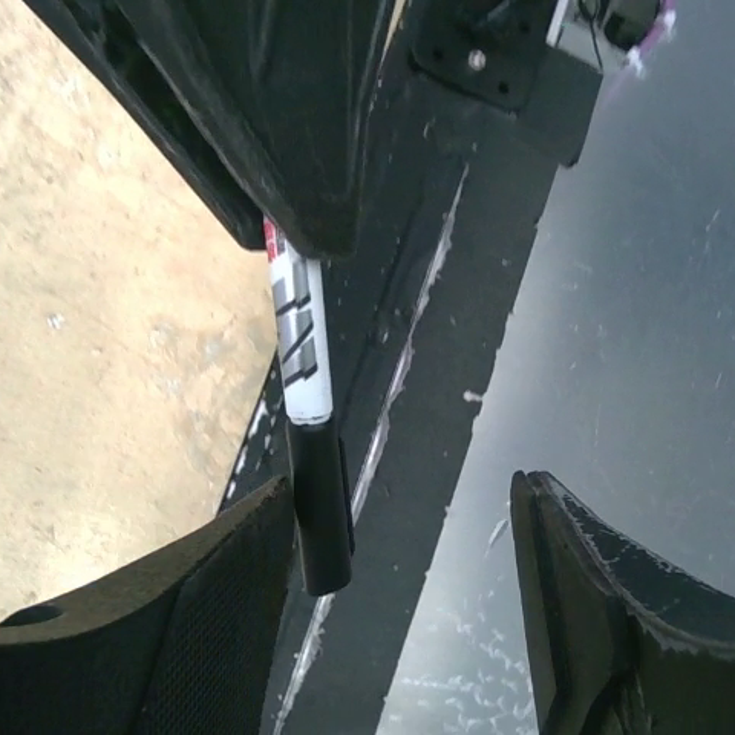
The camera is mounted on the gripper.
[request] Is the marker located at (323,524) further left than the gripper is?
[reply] yes
